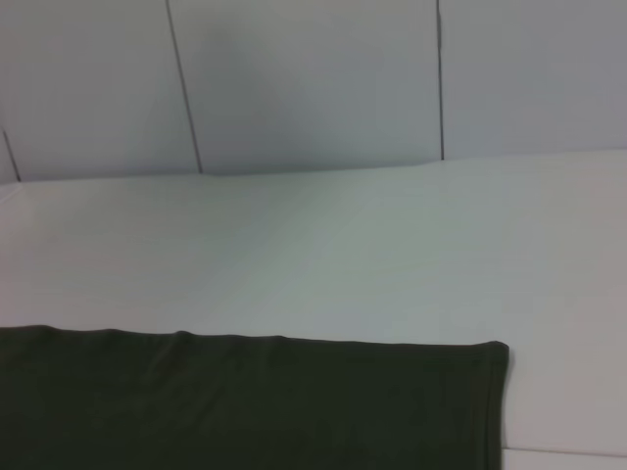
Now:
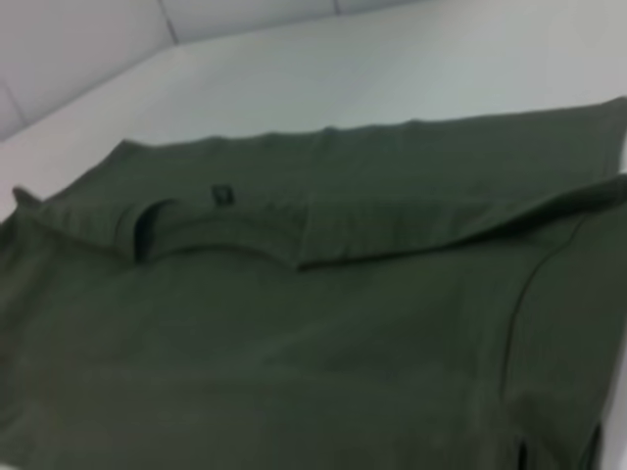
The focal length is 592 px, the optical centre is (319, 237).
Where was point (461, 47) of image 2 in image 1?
[329, 238]
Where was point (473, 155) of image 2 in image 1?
[345, 398]
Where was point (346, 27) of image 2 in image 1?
[210, 191]
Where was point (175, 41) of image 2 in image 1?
[17, 177]
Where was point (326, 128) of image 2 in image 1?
[179, 333]
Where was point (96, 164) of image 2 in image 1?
out of view
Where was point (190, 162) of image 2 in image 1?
[2, 362]
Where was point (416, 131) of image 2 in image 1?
[282, 351]
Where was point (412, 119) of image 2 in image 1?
[277, 336]
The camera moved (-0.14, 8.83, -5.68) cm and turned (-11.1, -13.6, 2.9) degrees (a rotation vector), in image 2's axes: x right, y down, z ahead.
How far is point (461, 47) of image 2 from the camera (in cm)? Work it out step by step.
Same point in image 1: (329, 238)
Lens distortion: small
Without the rotation = (329, 238) rotated by (11.1, 13.6, -2.9) degrees = (472, 115)
Disparity in y = 115 − 47 = 68 px
Pixels from centre = 115 − 237 = -122 px
Depth = (focal length × move down − pixels from centre × move ahead) / disparity = (592 × 8.83 − (-122) × (-5.68)) / 68 = (5227.36 − 692.96) / 68 = 4534.4 / 68 = 66.7 cm
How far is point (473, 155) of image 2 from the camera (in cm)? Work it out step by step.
Same point in image 1: (345, 398)
Lens distortion: small
Without the rotation = (345, 398) rotated by (11.1, 13.6, -2.9) degrees = (493, 278)
Disparity in y = 278 − 155 = 123 px
Pixels from centre = 278 − 237 = 41 px
Depth = (focal length × move down − pixels from centre × move ahead) / disparity = (592 × 8.83 − 41 × (-5.68)) / 123 = (5227.36 − (-232.88)) / 123 = 5460.24 / 123 = 44.4 cm
